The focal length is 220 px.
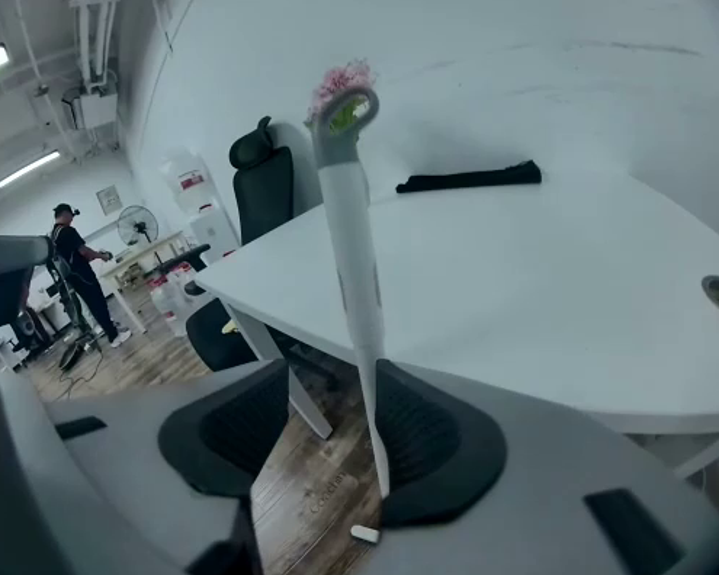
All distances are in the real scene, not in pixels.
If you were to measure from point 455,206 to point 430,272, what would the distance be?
0.767ft

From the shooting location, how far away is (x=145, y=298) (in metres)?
2.68

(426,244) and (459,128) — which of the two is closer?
(426,244)

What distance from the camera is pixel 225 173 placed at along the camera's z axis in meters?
1.13

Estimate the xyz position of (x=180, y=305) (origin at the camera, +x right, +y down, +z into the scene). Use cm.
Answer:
(-159.4, 20.9, 160.4)

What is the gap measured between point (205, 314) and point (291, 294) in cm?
91.5

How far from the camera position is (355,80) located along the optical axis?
0.967ft

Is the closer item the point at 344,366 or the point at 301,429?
the point at 301,429

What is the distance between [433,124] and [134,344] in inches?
119.01

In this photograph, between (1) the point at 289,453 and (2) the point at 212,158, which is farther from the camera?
(2) the point at 212,158

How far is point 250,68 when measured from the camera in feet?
1.96

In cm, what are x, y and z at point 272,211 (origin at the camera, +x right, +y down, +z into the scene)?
(-36.5, -31.9, 83.6)

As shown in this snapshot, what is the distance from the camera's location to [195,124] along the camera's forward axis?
988 mm

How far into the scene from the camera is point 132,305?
2.52 metres

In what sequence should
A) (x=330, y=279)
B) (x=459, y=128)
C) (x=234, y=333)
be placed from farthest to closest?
1. (x=234, y=333)
2. (x=459, y=128)
3. (x=330, y=279)

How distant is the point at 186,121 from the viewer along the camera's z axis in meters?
1.01

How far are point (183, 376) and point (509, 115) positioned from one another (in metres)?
2.08

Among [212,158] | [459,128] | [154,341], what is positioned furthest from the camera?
[154,341]

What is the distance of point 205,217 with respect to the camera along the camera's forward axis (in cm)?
128.4

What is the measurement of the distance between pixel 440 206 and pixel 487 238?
0.577 feet

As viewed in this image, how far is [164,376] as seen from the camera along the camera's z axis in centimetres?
121.9

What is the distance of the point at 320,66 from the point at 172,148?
190.3 centimetres

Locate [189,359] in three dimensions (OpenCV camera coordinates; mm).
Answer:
(-1263, 590, 1357)
